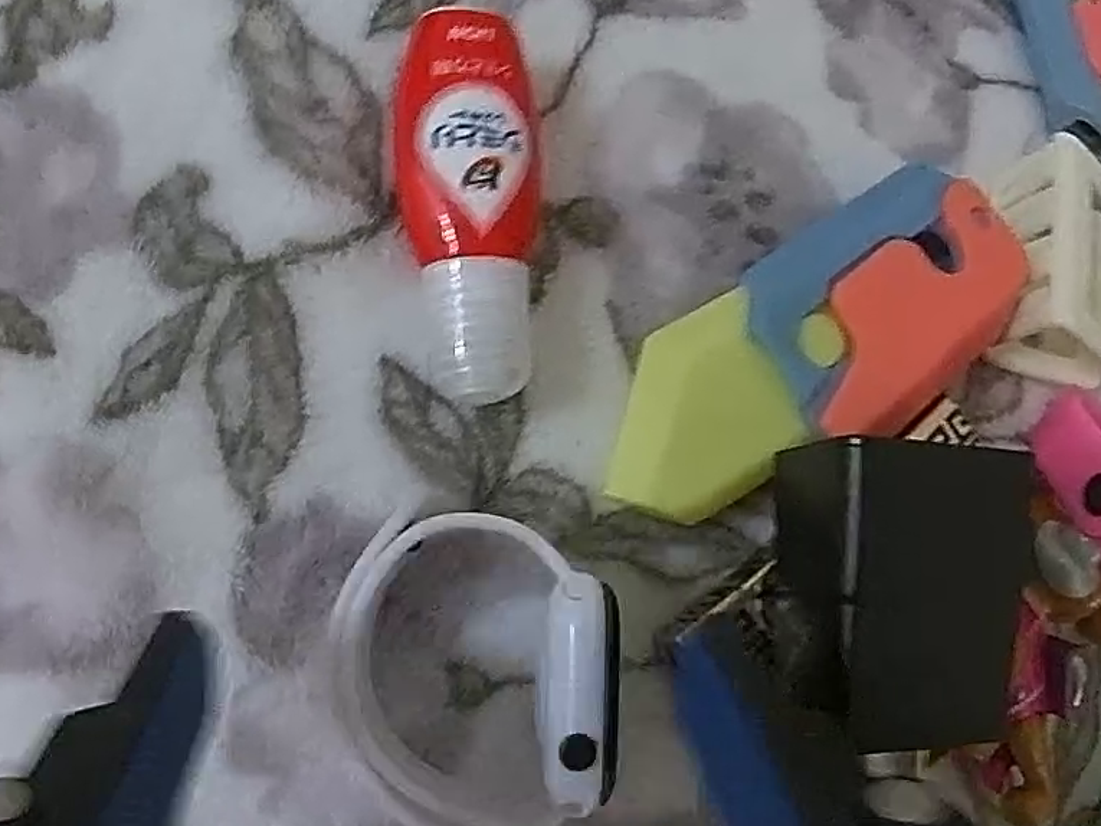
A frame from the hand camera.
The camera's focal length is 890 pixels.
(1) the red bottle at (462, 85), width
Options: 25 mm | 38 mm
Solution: 25 mm
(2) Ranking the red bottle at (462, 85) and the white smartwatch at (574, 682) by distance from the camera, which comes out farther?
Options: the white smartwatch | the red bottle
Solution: the red bottle
